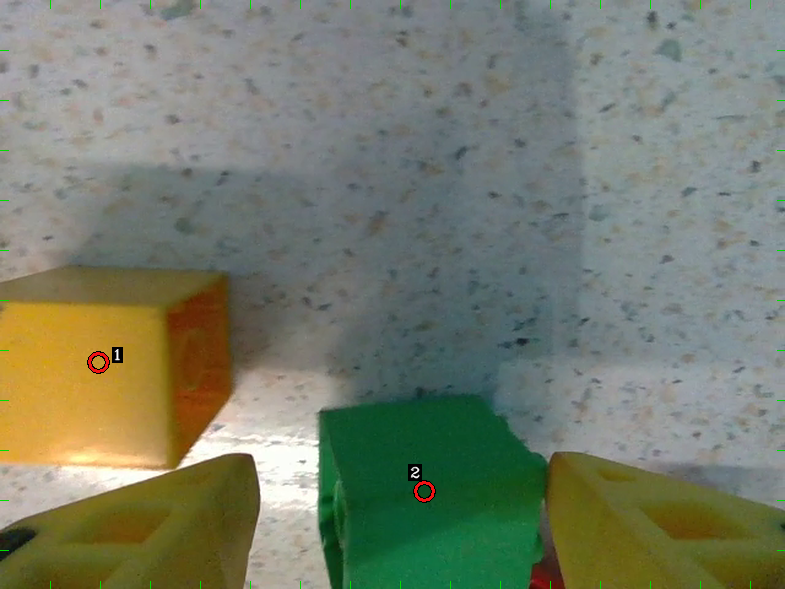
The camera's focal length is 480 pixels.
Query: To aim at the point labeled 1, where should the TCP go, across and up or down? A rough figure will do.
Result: left by 5 centimetres; up by 3 centimetres
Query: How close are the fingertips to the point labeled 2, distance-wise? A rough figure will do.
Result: 1 centimetre
